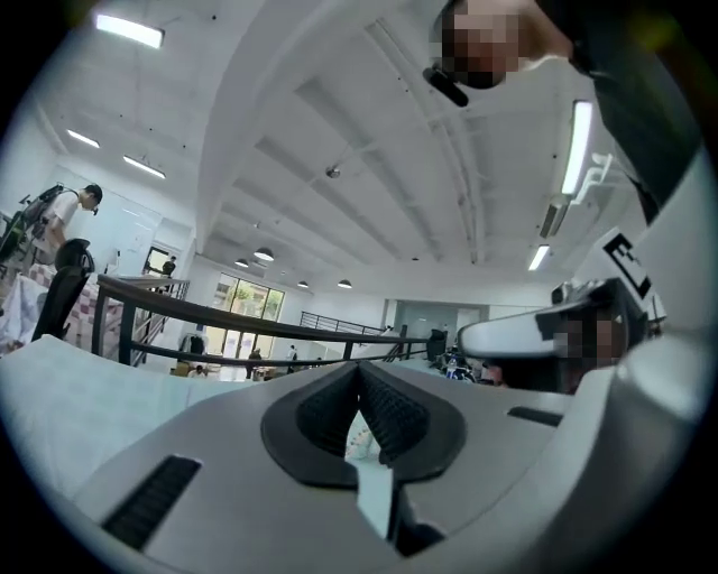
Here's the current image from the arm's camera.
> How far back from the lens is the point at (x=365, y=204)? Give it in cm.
390.8 cm
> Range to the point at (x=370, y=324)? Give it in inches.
269.6 in
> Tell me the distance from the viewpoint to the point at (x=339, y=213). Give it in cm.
432.4 cm
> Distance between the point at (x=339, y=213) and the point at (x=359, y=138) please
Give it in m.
2.273 m
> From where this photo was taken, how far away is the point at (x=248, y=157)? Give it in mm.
2660 mm
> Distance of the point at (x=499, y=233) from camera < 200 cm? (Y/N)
N
